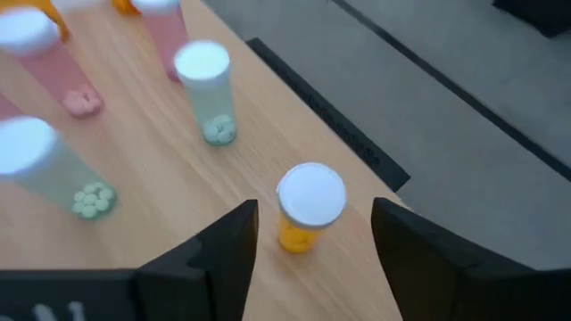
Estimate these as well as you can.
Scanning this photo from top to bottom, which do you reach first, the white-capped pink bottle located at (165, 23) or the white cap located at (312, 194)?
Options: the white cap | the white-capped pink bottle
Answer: the white-capped pink bottle
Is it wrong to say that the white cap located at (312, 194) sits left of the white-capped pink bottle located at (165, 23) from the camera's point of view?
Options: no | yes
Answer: yes
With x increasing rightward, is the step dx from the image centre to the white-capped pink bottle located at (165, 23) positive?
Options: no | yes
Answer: no
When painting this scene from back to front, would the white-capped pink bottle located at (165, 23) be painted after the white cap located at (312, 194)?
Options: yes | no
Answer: no
